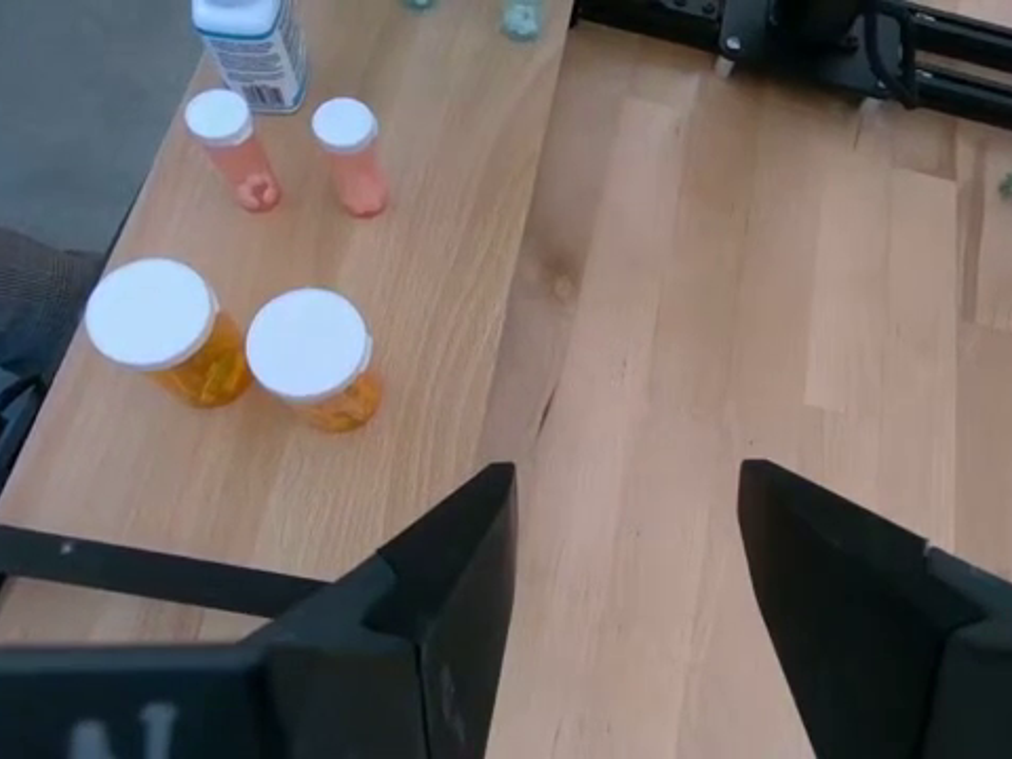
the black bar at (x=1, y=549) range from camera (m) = 0.164
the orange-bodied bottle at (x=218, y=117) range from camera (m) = 0.296
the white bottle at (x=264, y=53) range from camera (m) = 0.327
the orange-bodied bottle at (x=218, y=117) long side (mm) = 62
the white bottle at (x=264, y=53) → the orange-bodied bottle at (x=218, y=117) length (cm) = 5.3
